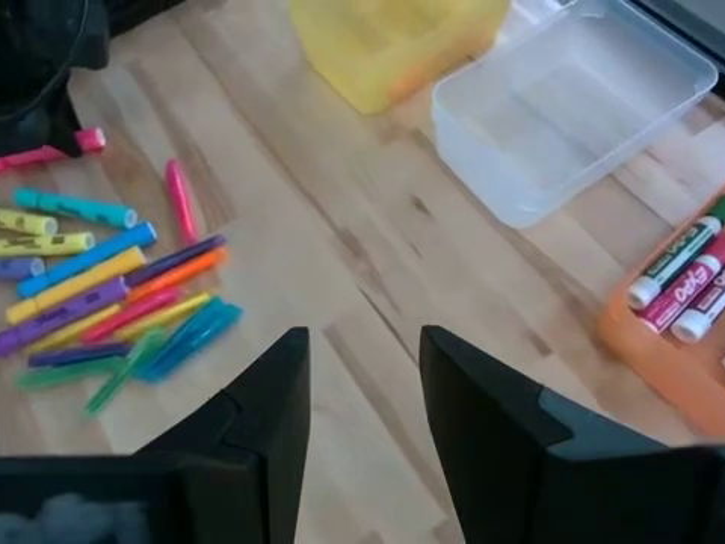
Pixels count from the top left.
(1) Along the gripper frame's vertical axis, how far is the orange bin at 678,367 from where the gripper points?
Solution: 103 millimeters down
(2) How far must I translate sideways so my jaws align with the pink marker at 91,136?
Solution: 235 millimeters to the left
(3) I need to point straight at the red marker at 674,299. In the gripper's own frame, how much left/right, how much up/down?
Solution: 233 millimeters to the right / 86 millimeters down
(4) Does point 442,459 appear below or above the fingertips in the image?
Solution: below
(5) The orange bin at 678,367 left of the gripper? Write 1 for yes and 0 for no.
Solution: 0
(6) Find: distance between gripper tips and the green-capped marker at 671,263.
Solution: 342 millimeters
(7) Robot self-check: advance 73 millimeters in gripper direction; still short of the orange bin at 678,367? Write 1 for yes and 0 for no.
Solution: 1
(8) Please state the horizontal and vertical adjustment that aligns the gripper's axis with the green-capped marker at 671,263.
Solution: 238 millimeters to the right / 65 millimeters down
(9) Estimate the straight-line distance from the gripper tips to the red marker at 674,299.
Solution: 331 millimeters
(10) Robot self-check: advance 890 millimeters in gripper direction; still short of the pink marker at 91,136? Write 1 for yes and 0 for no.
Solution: 0
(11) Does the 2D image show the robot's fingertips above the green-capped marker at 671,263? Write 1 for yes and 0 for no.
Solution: 0
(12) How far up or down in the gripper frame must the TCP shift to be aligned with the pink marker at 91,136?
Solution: 9 millimeters up
